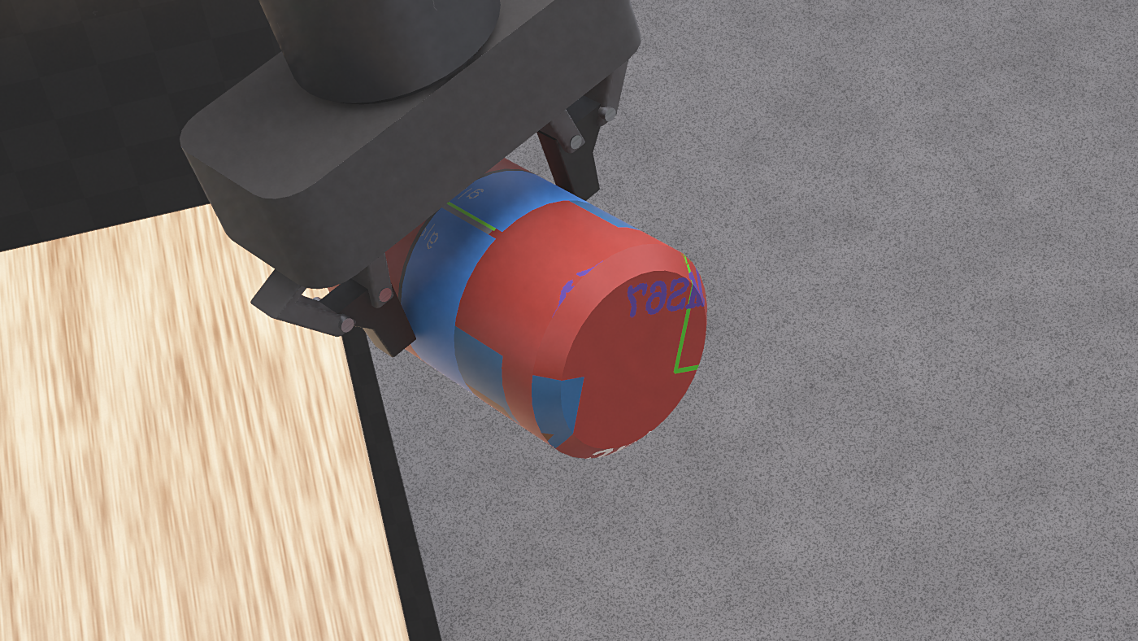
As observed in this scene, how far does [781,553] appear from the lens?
68.65 inches

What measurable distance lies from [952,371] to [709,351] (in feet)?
0.692

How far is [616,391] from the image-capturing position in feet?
2.083

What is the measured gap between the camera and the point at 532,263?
0.626 m

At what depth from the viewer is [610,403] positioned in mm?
635

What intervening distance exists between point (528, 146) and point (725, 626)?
0.574 metres

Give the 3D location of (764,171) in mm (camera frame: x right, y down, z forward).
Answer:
(184, -141, 2022)

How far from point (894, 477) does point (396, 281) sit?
3.860 feet

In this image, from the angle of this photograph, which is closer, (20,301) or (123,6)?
(20,301)

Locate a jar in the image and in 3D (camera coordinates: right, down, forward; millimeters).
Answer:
[552,311], at (-5, -3, 614)

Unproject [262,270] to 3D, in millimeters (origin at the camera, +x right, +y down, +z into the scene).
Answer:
(-155, -25, 1088)

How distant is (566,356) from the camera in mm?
615

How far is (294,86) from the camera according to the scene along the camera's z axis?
0.614 metres

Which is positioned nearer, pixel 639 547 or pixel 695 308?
pixel 695 308

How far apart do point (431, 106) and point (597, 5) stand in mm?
62

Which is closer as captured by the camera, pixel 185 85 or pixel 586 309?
pixel 586 309

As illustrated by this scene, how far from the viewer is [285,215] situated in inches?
22.93

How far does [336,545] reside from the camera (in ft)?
3.197
